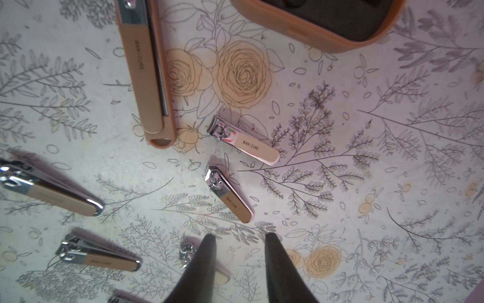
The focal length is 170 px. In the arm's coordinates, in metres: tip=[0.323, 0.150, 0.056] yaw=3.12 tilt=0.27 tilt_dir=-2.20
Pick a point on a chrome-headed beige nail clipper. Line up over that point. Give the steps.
Chrome-headed beige nail clipper: pixel (49, 193)
Going straight down, the gripper lands at: (232, 206)
Gap right in the image: about -0.119 m
Gap up in the image: about 0.018 m
Image right, in the arm's axes = (cos(yaw), sin(yaw)) = (cos(3.12), sin(3.12)) = (-1.000, 0.022)
Image up, in the arm's axes = (-sin(yaw), cos(yaw)) = (-0.022, -1.000)
Move = gap right * image right + gap up * image up = -0.119 * (-1.000, 0.022) + 0.018 * (-0.022, -1.000) = (0.119, -0.021) m
Target = tip + move = (0.323, 0.150) + (0.119, -0.021) = (0.442, 0.129) m
Length of the move = sqrt(0.119^2 + (-0.021)^2) = 0.121 m
Lined up already (within 0.02 m)? 0.121 >= 0.02, so no
